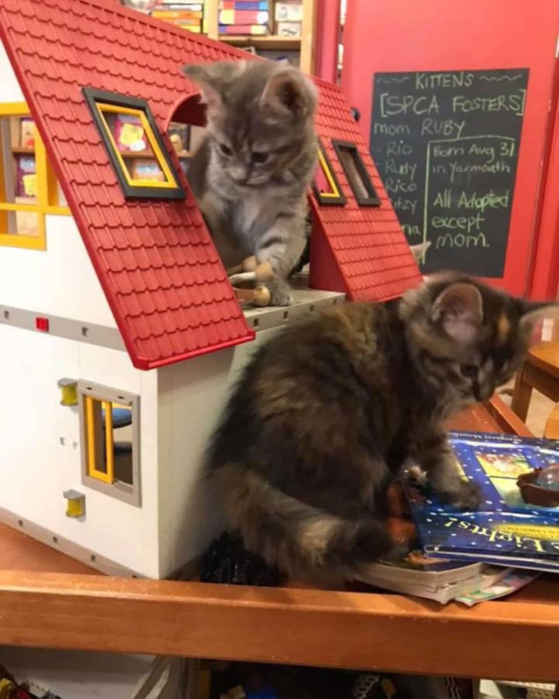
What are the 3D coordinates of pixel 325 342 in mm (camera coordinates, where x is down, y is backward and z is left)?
(-10, -834, -64)

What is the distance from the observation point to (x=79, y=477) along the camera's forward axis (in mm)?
812

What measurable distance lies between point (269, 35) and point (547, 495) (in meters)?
2.44

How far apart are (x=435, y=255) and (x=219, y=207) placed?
1997mm

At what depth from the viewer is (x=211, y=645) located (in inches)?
28.1

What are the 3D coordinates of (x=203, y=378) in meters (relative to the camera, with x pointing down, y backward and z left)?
(0.04, -0.77, 0.10)

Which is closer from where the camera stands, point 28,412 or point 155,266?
point 155,266

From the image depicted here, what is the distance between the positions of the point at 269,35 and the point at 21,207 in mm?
2213

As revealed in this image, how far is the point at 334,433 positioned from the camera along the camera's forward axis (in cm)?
76

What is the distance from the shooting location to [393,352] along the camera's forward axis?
87cm

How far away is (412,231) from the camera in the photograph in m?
2.80

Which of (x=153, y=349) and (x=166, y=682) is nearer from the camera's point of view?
(x=153, y=349)

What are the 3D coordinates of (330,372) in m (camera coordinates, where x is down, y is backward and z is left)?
(0.03, -0.80, -0.07)

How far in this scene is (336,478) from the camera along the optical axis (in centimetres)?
75

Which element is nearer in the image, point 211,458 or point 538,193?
point 211,458

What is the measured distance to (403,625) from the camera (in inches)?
27.3

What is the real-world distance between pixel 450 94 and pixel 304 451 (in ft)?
7.72

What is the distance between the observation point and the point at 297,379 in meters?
0.78

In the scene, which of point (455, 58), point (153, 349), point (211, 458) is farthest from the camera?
point (455, 58)

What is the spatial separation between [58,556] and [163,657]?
21cm

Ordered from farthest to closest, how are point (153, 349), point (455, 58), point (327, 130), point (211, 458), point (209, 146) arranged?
point (455, 58) → point (327, 130) → point (209, 146) → point (211, 458) → point (153, 349)

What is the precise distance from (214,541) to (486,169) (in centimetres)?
231

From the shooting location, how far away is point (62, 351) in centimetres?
78
